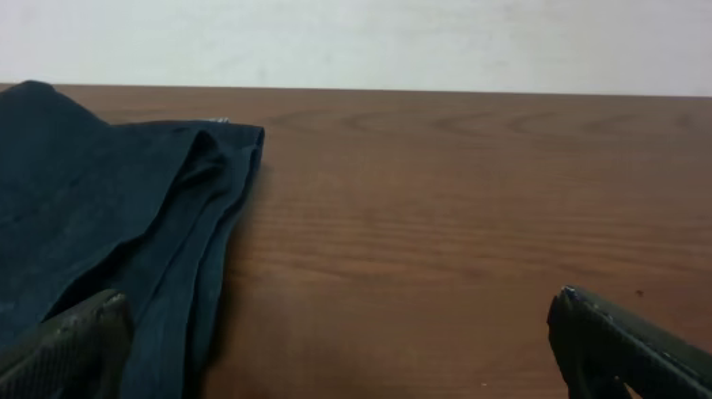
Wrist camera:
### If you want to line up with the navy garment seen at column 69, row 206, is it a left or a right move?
Left

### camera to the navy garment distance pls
258 mm

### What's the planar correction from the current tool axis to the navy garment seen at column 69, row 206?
Left: 160 mm, then down: 69 mm

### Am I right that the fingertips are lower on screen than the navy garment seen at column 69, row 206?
Yes

